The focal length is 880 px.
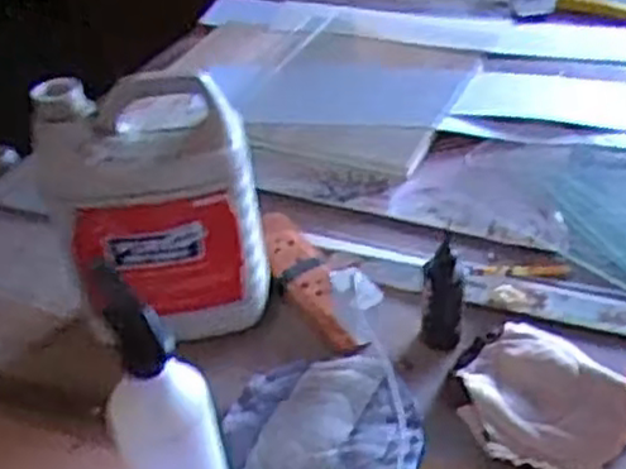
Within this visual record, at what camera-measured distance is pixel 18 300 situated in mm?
948

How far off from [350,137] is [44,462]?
0.51 m

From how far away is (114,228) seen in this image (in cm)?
78.1

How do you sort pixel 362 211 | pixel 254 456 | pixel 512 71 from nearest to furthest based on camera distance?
pixel 254 456, pixel 362 211, pixel 512 71

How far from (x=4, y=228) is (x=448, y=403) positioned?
58.9cm

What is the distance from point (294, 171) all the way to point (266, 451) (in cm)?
41.1

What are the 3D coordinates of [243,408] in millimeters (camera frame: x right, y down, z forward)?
(-62, 157, 801)

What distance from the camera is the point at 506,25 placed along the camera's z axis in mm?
1363

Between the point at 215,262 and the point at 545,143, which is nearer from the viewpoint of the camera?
the point at 215,262

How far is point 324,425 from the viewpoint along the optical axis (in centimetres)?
77.3

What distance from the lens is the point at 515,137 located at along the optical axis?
3.620 ft

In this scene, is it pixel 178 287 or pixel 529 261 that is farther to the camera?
pixel 529 261

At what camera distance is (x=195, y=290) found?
0.83 metres

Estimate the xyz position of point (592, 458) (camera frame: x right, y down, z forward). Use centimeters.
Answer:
(23.1, 18.5, 71.9)

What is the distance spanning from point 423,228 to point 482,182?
0.332ft

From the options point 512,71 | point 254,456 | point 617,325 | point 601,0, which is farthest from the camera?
point 601,0

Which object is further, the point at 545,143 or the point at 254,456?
the point at 545,143

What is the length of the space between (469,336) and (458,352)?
0.066ft

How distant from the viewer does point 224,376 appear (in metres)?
0.85

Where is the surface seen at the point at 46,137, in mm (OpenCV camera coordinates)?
(-227, -83, 767)

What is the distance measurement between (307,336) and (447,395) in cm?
17.5

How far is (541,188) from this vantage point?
1.02 m

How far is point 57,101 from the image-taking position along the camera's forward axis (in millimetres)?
768
